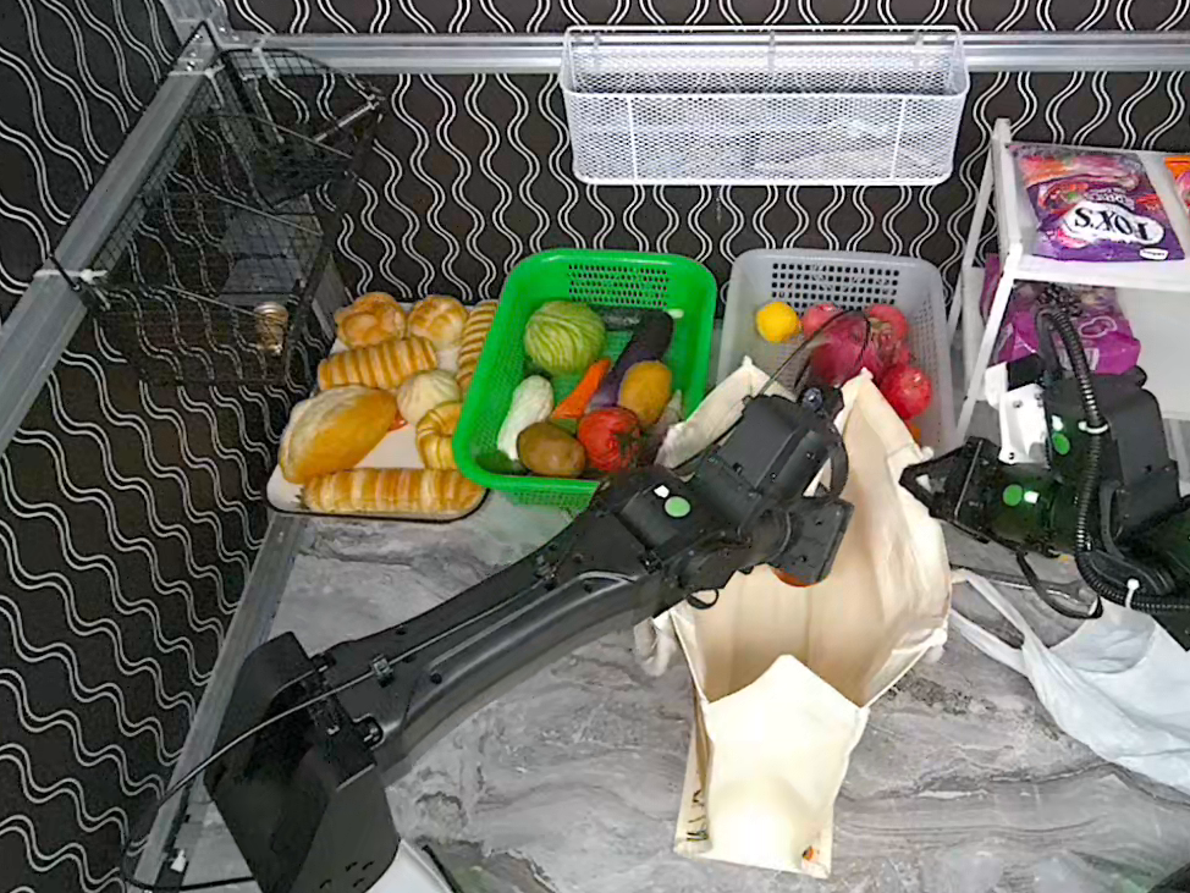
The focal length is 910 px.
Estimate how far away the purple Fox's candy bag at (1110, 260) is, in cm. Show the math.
Physical size ≈ 13.2 cm
Edges: (1036, 260), (1185, 259)
Size in pixels = √((1185 − 1036)² + (260 − 259)²) = 149 px
Distance = focal length × physical size ÷ size in pixels = 910 × 13.2 ÷ 149 = 80.6 cm
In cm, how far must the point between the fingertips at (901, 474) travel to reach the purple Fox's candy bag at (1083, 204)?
29.4
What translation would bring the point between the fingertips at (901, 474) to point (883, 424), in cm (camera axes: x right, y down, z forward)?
-1.0, -4.2, 2.7
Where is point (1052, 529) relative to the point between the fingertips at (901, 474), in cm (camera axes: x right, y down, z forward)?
7.7, 2.9, -14.1
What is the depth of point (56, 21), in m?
0.743
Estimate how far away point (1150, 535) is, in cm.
54.2
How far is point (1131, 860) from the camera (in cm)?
81.6
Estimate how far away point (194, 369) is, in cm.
94.5
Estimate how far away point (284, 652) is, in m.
0.447
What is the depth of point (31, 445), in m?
0.711
